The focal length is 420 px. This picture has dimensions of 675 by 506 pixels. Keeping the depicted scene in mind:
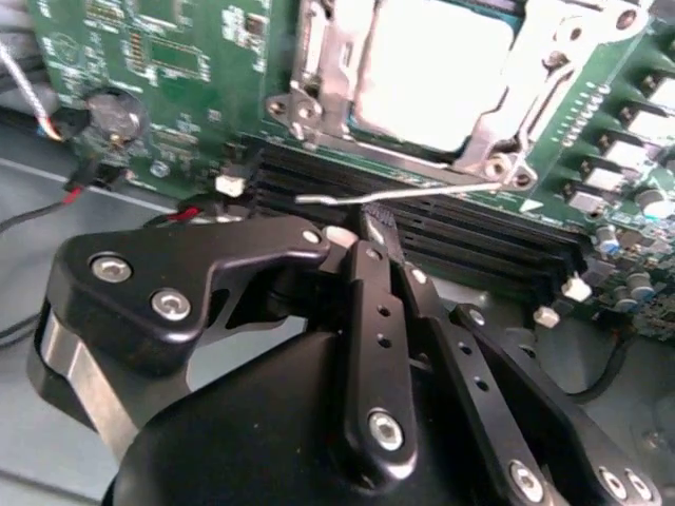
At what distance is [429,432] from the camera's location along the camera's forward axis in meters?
0.074

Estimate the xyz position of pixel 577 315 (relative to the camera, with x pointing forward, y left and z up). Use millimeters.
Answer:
(199, -116, -31)

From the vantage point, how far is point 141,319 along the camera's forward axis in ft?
0.216

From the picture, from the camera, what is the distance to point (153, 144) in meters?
0.181

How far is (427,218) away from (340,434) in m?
0.122

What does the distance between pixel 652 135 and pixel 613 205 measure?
0.105 ft

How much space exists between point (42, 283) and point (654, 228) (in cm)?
24.1

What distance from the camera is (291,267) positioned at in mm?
107

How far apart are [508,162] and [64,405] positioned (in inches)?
5.60

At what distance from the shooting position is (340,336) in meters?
0.089

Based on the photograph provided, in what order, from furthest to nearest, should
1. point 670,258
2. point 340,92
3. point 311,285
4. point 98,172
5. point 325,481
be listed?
point 98,172 → point 670,258 → point 340,92 → point 311,285 → point 325,481

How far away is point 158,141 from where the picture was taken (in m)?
0.180

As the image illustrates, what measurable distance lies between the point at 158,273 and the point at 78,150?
0.153m

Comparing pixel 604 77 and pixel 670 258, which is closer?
pixel 604 77

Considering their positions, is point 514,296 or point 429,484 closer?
point 429,484

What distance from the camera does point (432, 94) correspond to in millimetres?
131

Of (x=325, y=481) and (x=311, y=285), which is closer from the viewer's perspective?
(x=325, y=481)

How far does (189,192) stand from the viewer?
0.647 feet

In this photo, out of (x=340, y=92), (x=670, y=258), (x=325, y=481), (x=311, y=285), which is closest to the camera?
(x=325, y=481)

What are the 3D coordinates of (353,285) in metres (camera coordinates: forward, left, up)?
(0.100, -0.004, -0.008)

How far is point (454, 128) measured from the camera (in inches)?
5.43

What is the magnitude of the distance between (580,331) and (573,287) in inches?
1.94

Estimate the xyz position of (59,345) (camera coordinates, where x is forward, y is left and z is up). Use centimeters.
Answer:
(7.3, 4.9, -1.7)
